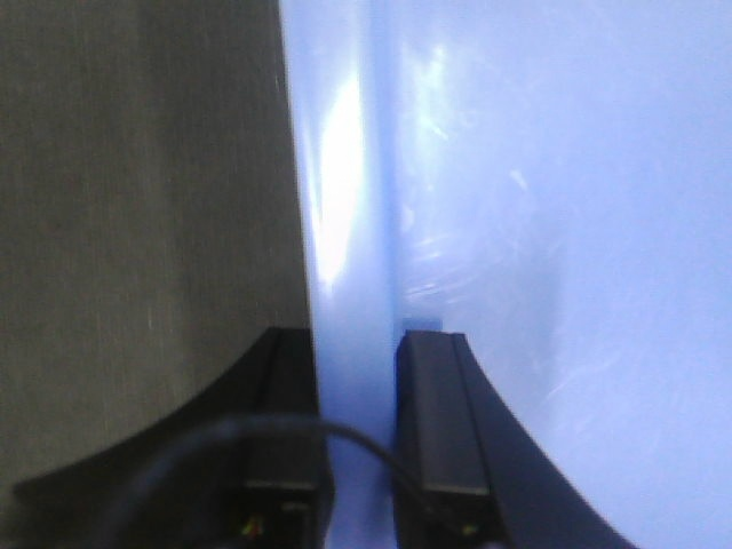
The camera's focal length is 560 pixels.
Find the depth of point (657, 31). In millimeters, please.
139
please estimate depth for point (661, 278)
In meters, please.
0.149
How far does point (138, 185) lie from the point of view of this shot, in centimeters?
24.9
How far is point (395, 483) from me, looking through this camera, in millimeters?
89
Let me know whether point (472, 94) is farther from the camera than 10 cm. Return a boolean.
true
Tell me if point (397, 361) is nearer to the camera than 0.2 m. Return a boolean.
true
